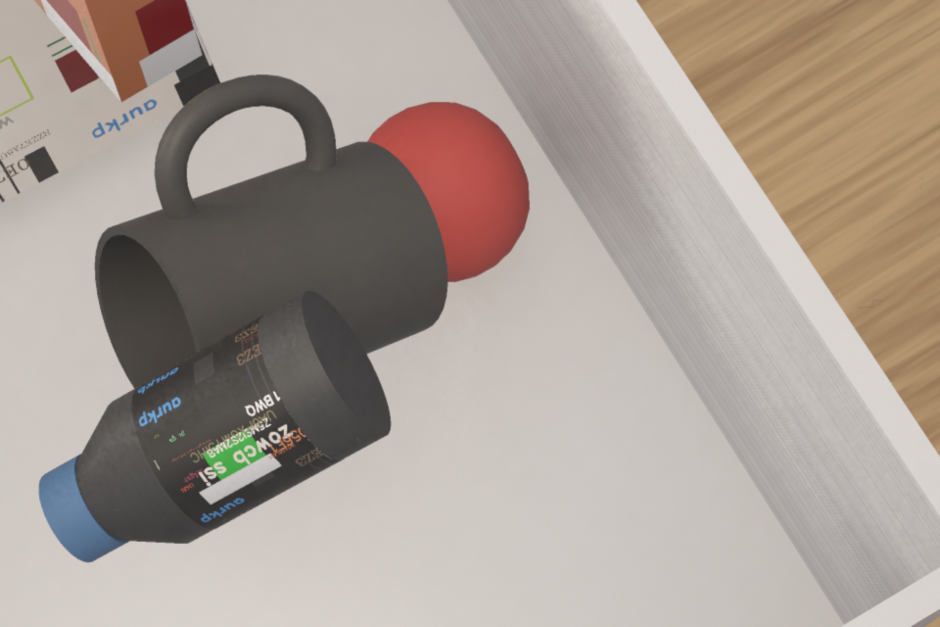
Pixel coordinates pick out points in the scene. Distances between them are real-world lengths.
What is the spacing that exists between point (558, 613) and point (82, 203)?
23.0 cm

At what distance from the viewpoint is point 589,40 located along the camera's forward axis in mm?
620

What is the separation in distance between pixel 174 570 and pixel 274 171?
15.1cm

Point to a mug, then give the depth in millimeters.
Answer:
(269, 240), 626 millimeters

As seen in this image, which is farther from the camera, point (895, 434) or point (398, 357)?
point (398, 357)

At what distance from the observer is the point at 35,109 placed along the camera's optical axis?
2.335ft

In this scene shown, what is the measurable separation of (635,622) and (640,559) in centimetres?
2.2

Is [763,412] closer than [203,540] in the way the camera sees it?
Yes

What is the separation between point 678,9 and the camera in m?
0.775

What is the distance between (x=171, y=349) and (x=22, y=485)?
0.092m

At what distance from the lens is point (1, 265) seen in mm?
742

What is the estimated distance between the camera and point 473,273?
0.708 metres

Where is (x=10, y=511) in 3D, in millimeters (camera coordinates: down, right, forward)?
(70, -162, 715)

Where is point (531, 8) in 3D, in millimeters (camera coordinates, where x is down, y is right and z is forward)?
(-100, 20, 664)

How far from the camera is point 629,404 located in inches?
28.56

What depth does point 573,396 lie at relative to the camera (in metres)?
0.726

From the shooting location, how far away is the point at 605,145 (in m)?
0.667

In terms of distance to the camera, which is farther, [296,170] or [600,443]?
[600,443]
